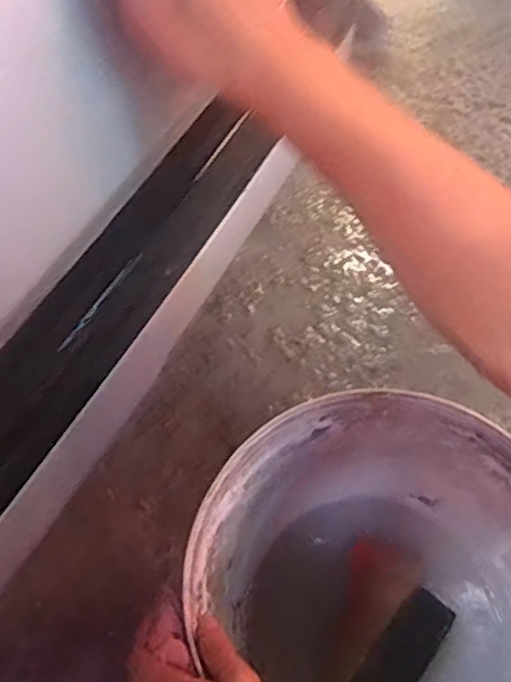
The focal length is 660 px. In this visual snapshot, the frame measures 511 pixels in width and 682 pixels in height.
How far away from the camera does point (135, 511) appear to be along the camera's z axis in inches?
32.44

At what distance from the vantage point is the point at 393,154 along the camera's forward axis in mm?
314

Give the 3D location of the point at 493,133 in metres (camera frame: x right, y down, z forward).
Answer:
(0.410, -0.357, 1.118)

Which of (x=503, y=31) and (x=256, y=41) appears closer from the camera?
(x=256, y=41)

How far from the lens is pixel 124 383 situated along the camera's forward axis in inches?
17.61

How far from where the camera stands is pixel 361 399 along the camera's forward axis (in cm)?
56.9

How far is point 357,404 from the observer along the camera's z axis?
57.2 centimetres

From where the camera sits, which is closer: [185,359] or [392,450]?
[392,450]

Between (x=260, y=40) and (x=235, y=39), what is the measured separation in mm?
12

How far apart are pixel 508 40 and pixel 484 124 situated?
9.02 inches

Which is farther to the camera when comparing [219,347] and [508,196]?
[219,347]

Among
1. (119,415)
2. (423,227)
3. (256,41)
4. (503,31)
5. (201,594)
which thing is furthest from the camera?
(503,31)

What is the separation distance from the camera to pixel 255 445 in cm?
56.5

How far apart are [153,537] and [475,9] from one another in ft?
3.792

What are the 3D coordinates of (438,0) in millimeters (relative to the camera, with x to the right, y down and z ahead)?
(370, -689, 1305)

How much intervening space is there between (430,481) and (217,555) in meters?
0.226

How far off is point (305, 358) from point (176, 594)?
0.487 m

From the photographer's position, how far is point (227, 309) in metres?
0.990

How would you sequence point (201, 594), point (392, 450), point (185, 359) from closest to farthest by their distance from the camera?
1. point (201, 594)
2. point (392, 450)
3. point (185, 359)

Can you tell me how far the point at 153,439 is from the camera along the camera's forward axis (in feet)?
2.897

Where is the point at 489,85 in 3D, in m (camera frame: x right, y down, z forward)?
(0.426, -0.463, 1.178)

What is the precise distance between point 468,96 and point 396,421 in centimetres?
82.1

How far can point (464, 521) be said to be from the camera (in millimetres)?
666
